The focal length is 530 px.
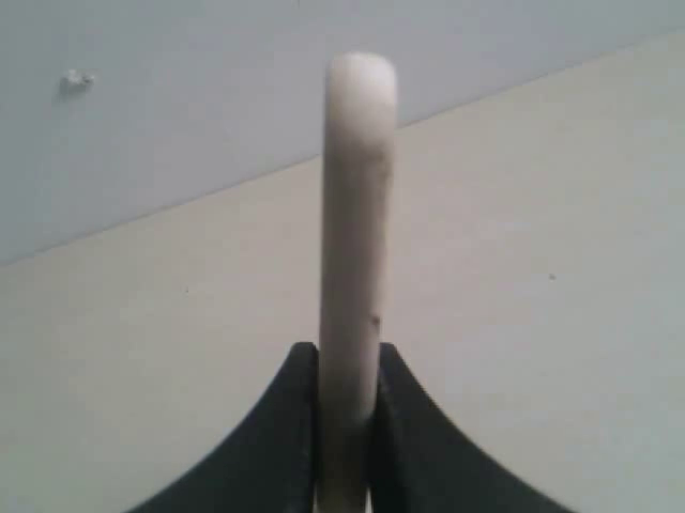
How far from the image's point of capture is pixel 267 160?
456 mm

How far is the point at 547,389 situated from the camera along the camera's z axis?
0.246 m

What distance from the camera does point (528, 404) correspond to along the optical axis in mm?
243

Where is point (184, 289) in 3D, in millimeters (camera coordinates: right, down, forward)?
(-111, 38, 377)

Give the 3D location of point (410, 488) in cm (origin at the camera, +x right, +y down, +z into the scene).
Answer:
(0.9, 3.2, 6.6)

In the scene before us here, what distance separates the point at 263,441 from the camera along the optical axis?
3.05 inches

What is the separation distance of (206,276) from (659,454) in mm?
287

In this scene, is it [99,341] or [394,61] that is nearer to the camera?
[99,341]

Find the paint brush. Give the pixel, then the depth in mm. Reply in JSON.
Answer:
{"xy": [358, 213], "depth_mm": 79}

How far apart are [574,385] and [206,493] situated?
22.1 centimetres

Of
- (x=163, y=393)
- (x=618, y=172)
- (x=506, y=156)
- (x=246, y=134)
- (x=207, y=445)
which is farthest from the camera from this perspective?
(x=246, y=134)

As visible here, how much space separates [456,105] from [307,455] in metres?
0.421

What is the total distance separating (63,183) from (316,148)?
0.208m

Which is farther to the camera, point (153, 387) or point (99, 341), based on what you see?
point (99, 341)

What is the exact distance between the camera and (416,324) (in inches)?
11.60

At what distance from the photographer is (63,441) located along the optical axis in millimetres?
303

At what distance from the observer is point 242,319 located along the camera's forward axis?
1.108 feet

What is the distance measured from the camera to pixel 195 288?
0.374 m
